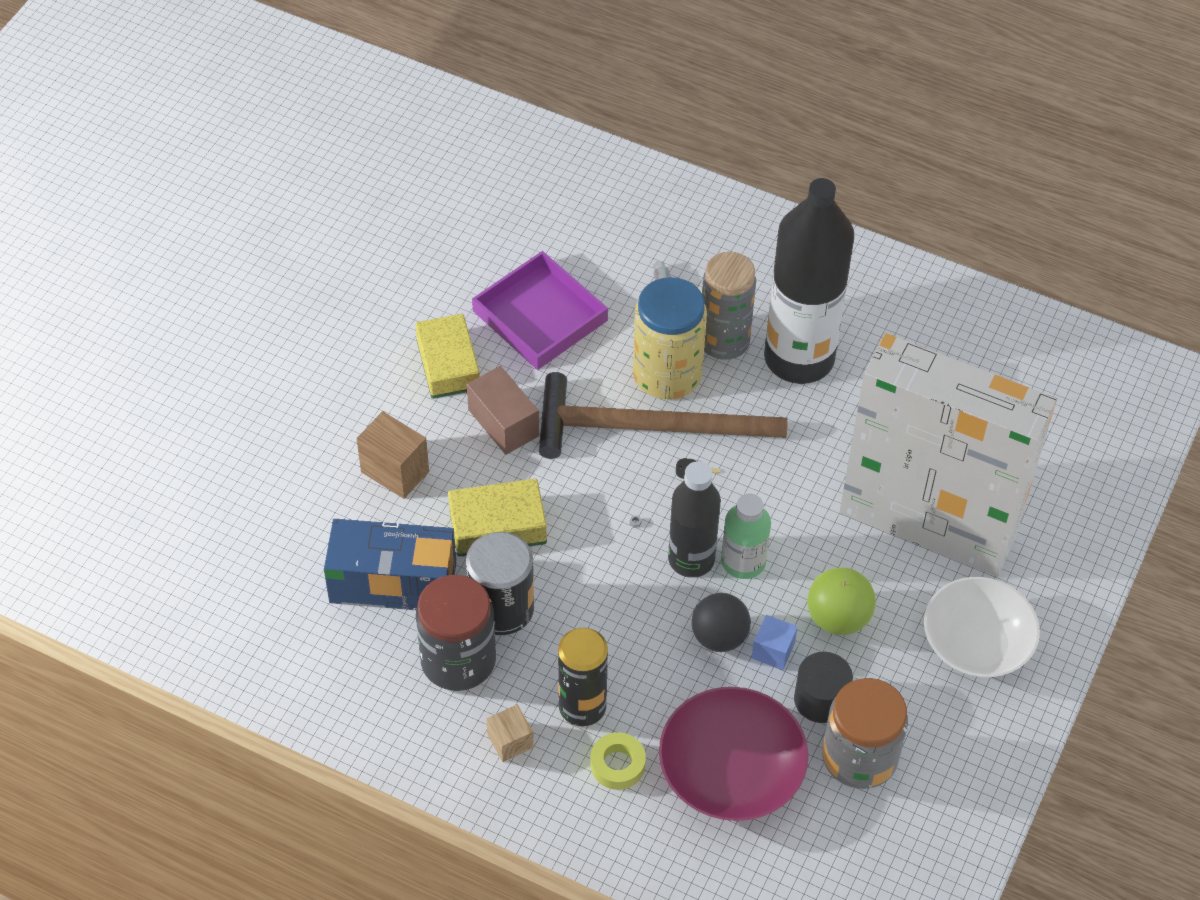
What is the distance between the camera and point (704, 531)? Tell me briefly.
Depth: 2.56 m.
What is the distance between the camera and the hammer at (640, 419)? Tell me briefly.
Depth: 2.74 m.
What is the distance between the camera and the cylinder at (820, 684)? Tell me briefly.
Depth: 2.50 m.
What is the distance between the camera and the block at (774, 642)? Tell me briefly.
Depth: 2.55 m.
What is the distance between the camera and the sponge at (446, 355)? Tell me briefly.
Depth: 2.77 m.
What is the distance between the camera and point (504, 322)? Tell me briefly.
Depth: 2.85 m.
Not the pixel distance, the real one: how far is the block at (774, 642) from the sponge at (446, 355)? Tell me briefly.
~0.55 m
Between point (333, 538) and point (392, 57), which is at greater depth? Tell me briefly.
I think point (392, 57).
